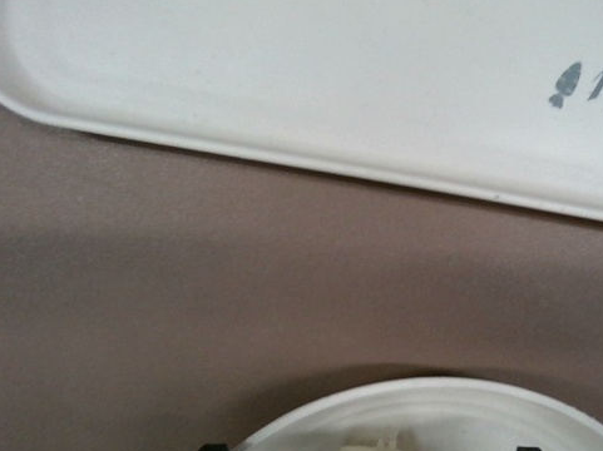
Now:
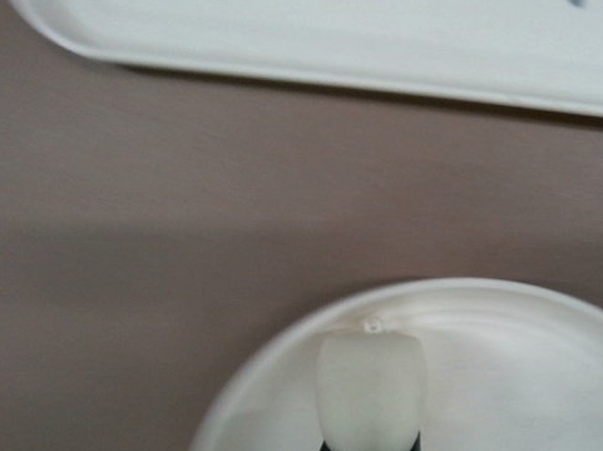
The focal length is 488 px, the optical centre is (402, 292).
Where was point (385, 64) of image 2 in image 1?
[367, 150]
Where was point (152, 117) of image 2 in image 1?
[113, 188]
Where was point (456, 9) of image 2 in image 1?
[441, 102]
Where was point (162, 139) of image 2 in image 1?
[123, 212]
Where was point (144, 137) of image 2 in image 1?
[103, 208]
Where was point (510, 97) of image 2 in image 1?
[491, 190]
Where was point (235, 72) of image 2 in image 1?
[208, 148]
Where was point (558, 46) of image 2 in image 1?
[538, 145]
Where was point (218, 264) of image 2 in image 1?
[179, 346]
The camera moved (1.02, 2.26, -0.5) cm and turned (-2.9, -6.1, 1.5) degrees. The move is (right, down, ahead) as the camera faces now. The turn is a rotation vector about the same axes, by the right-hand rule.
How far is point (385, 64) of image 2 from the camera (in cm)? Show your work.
Match in image 1: (367, 150)
Lens distortion: small
Without the rotation = (367, 150) rotated by (2.9, 6.1, -1.5) degrees = (415, 123)
Shift in y = 123 - 64 = 59 px
Pixels from centre = 123 - 292 = -169 px
Depth = (focal length * move down - pixels from centre * move ahead) / shift = (488 * 2.26 - (-169) * (-0.5)) / 59 = (1102.88 - 84.5) / 59 = 1018.38 / 59 = 17.3 cm
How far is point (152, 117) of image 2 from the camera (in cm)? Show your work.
Match in image 1: (113, 188)
Lens distortion: small
Without the rotation = (113, 188) rotated by (2.9, 6.1, -1.5) degrees = (174, 175)
Shift in y = 175 - 117 = 58 px
Pixels from centre = 175 - 292 = -117 px
Depth = (focal length * move down - pixels from centre * move ahead) / shift = (488 * 2.26 - (-117) * (-0.5)) / 58 = (1102.88 - 58.5) / 58 = 1044.38 / 58 = 18.0 cm
